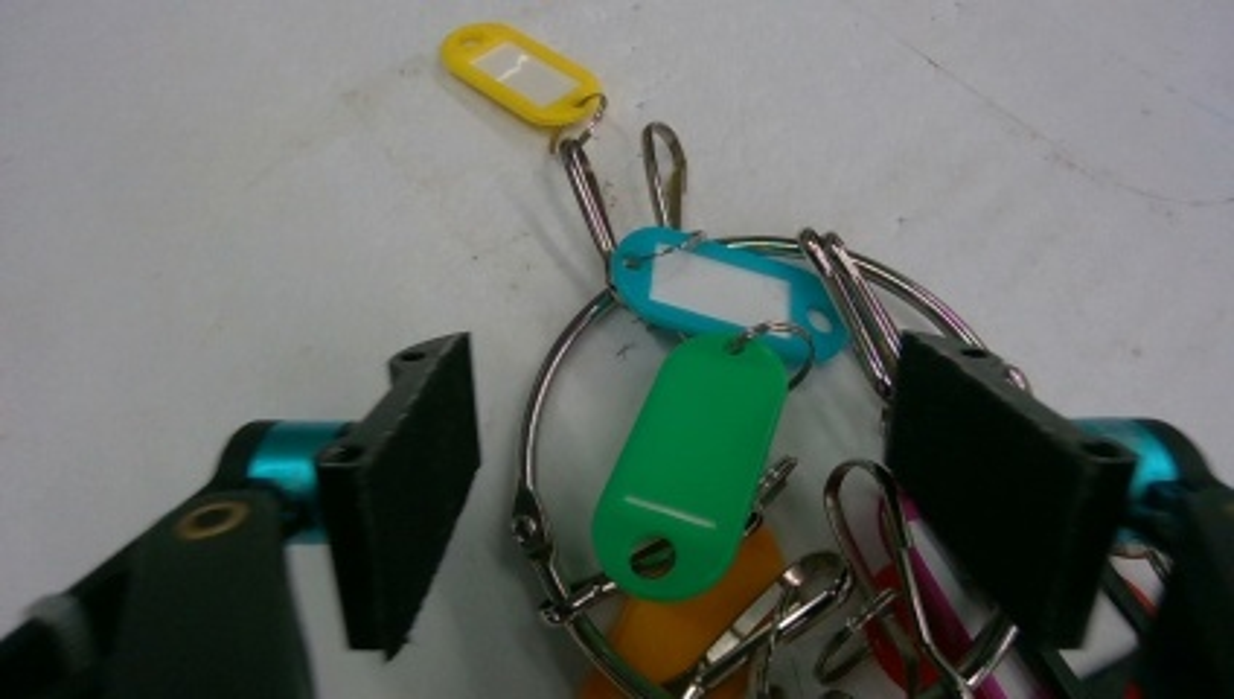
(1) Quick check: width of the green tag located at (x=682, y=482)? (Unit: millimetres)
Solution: 20 millimetres.
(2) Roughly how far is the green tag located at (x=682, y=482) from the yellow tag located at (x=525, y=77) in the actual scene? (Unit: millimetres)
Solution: 111 millimetres.
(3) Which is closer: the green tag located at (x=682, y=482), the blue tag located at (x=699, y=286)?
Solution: The green tag.
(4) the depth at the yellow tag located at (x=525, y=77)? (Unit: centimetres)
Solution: 15.6 centimetres.
